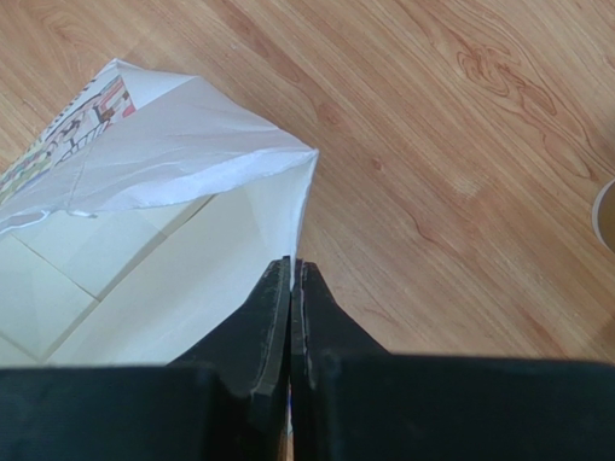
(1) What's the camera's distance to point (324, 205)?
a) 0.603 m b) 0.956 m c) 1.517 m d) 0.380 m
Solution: d
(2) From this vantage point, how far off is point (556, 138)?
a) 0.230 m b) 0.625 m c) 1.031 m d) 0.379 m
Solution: d
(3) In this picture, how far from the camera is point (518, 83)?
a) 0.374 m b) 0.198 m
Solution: a
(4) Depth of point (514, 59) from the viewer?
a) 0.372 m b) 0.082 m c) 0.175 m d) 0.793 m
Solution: a
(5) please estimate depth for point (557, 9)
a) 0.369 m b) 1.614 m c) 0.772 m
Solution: a
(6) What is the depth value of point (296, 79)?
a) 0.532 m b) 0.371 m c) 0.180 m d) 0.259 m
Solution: b
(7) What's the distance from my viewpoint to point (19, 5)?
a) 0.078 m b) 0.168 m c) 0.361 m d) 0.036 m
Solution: c
